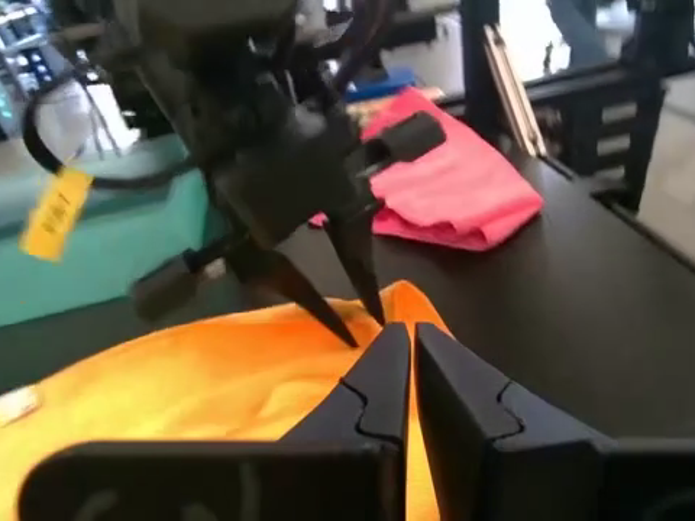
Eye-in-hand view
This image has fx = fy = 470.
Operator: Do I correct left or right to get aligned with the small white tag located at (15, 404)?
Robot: left
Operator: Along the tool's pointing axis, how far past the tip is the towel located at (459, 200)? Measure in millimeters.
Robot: about 273 millimetres
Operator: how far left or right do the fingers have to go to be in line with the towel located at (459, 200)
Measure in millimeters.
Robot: 61 millimetres to the right
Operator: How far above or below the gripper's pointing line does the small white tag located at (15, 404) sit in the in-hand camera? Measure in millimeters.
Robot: 124 millimetres down
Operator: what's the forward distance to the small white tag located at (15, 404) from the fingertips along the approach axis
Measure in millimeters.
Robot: about 143 millimetres
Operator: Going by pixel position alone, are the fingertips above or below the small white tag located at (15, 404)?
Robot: above
